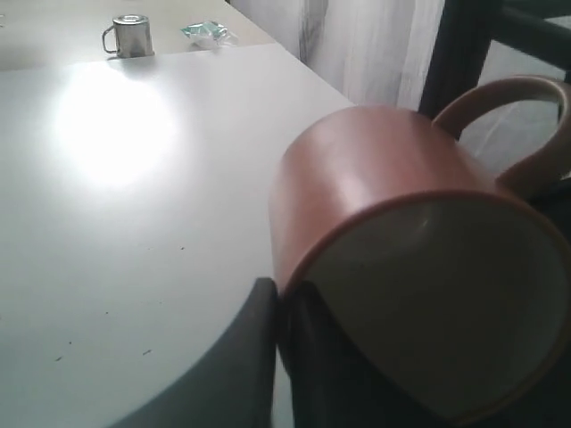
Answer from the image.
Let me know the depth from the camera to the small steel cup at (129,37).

Looking through the camera, the small steel cup at (129,37) is about 36.2 in away.

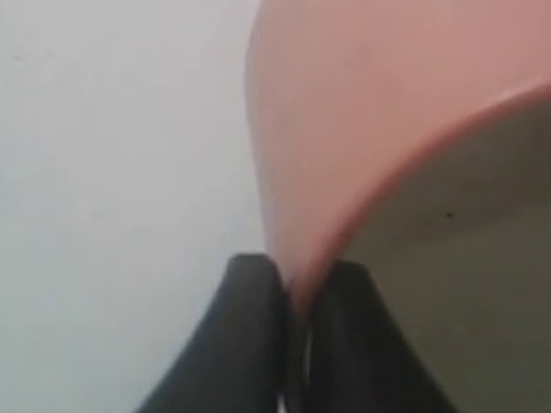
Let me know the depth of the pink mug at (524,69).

Looking through the camera, the pink mug at (524,69) is about 4.2 in away.

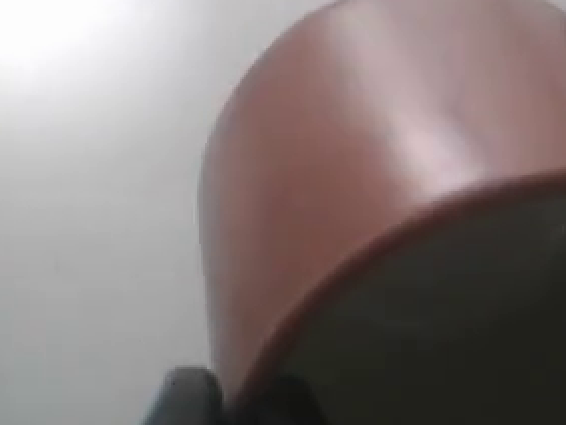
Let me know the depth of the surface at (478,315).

Looking through the camera, the surface at (478,315) is about 6.4 in away.

